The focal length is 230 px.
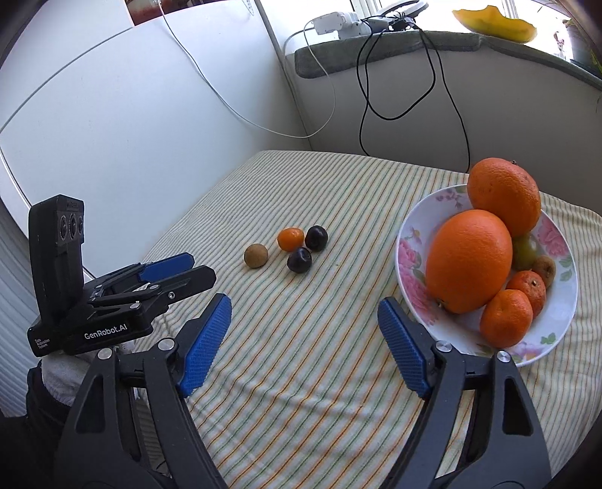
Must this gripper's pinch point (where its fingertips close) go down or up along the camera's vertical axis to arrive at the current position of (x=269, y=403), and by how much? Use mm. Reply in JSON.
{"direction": "down", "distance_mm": 88}

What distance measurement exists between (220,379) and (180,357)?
132mm

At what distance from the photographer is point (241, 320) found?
0.20 meters

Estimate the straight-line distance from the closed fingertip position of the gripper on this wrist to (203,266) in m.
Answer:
0.08

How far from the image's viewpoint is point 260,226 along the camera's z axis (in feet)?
0.98

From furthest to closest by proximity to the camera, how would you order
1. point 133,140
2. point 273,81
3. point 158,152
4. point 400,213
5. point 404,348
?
point 273,81, point 158,152, point 133,140, point 400,213, point 404,348

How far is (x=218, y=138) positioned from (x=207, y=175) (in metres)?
0.08

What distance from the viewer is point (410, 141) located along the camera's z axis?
43.5 cm

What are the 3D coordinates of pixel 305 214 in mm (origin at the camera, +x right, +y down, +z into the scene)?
(4, -29, 285)

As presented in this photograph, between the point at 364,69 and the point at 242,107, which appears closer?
the point at 364,69

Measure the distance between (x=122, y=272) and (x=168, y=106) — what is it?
1.036 feet

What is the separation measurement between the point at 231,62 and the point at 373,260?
1.586 ft

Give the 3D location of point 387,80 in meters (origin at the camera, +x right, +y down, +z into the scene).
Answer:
(0.168, -0.313, 0.359)

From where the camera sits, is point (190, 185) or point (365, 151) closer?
point (190, 185)

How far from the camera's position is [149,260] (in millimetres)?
336

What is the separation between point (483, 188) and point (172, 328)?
0.33 meters

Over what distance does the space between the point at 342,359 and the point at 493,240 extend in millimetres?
132

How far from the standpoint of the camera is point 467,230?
0.12m

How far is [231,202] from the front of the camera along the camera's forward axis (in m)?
0.37

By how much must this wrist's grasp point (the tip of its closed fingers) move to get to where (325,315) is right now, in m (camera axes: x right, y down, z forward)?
(0.018, 0.027, 0.056)

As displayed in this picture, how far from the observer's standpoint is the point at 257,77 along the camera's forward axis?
0.44 meters

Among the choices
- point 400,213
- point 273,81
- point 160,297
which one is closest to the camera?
point 160,297

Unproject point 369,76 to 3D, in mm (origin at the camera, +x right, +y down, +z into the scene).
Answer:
(136, -328, 372)

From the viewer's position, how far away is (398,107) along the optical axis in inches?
15.39

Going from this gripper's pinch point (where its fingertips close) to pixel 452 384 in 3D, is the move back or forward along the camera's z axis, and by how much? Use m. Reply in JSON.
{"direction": "back", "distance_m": 0.082}

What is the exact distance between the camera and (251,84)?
1.420 feet
